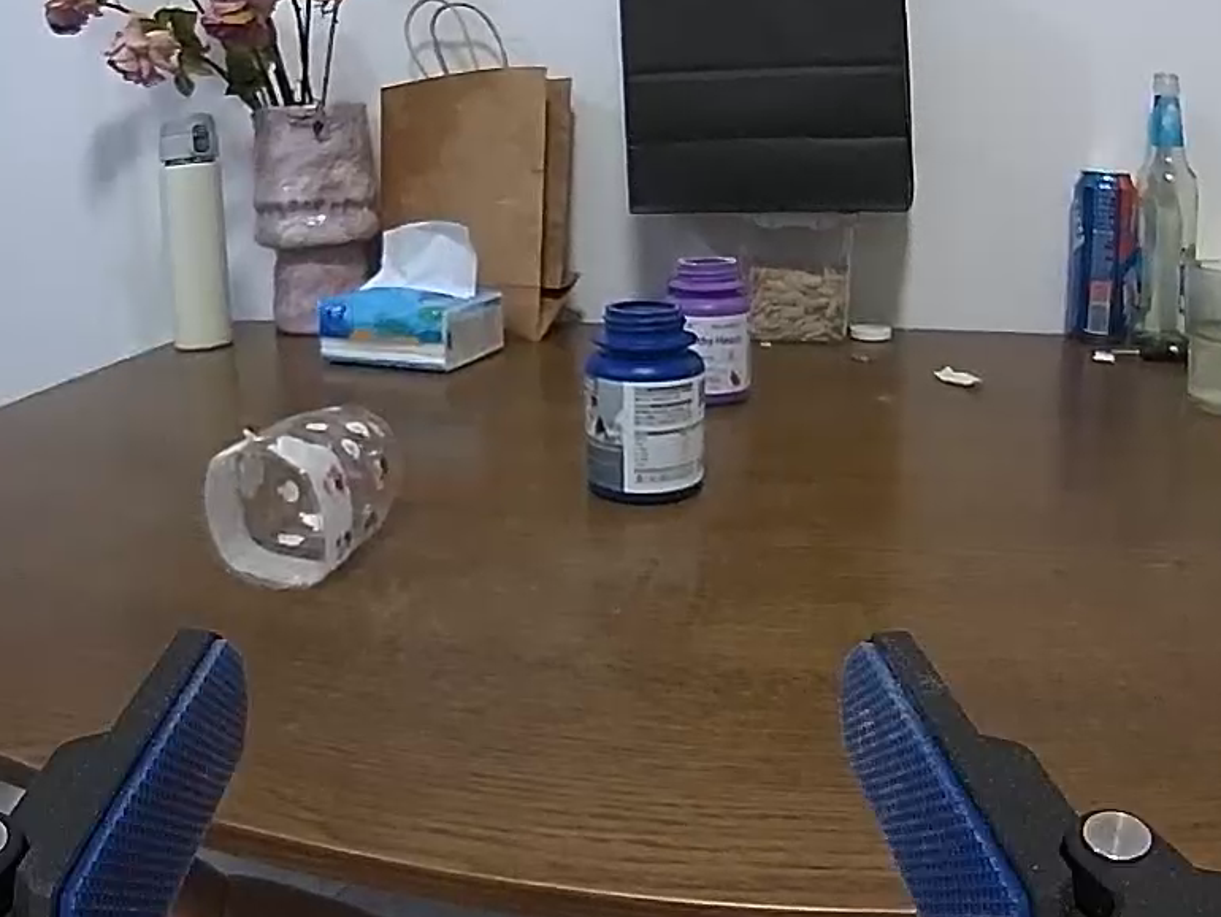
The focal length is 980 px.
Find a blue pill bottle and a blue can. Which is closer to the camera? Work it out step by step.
Blue pill bottle: pixel (641, 370), depth ≈ 48.9 cm
Blue can: pixel (1109, 199), depth ≈ 80.6 cm
Compare the depths: 48.9 < 80.6
Closer to the camera: blue pill bottle
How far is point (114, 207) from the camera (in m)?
1.16
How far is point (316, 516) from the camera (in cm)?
40.3
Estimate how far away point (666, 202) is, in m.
0.86
